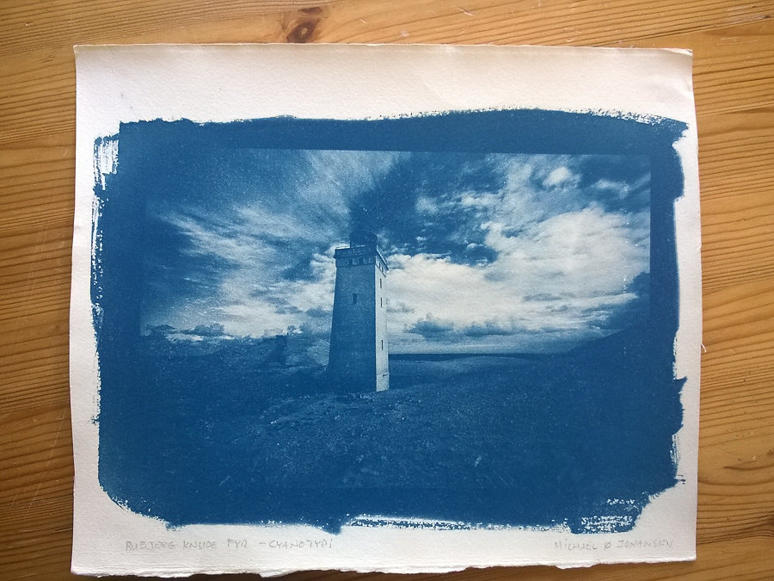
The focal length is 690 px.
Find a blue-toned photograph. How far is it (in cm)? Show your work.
Position in the image: (389, 321)
Edge pixels: (96, 321), (677, 317)
Span in the image = sqrt((677 - 96)^2 + (321 - 317)^2) = 581 px
Real span: about 27.5 cm
Distance from the camera = focal length * real span / span in the image = 690 * 27.5 / 581 = 32.7 cm
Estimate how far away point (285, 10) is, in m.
0.327
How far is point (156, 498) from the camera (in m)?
0.321
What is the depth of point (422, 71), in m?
0.325
